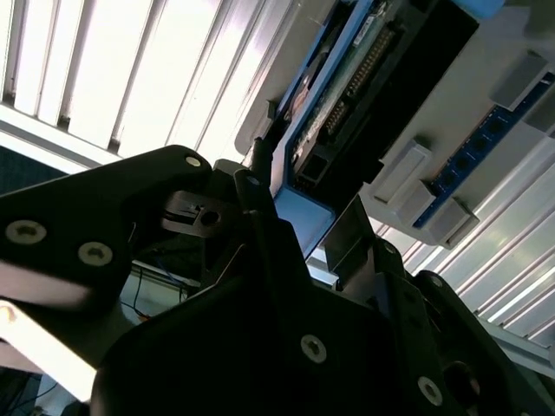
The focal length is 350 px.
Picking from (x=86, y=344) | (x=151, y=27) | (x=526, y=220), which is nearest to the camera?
(x=86, y=344)

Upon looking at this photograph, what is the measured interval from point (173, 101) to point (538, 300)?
408 mm

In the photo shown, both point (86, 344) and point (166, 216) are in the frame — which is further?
point (166, 216)

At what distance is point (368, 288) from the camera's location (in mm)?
105

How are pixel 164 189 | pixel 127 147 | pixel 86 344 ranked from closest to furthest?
pixel 86 344, pixel 164 189, pixel 127 147

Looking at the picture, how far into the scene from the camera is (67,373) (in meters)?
0.063

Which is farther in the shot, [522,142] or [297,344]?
[522,142]

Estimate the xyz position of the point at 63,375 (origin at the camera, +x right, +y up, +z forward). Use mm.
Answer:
(-40, -32, 64)

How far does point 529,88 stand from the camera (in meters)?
0.218

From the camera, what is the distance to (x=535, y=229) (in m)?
0.310

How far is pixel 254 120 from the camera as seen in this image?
250 mm

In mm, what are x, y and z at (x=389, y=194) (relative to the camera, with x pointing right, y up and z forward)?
(91, 9, 276)

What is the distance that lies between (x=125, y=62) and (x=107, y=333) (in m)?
0.227

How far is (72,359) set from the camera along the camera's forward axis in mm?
62

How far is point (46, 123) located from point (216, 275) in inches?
9.68

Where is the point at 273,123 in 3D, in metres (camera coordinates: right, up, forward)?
(-0.002, 0.053, 0.224)

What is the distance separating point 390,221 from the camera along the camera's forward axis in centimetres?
29.9

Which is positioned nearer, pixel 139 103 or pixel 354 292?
pixel 354 292

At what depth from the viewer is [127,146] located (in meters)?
0.274

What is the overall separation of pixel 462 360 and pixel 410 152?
0.613ft

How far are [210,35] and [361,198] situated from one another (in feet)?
0.549

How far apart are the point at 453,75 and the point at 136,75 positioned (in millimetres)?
223

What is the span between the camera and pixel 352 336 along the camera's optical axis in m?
0.080
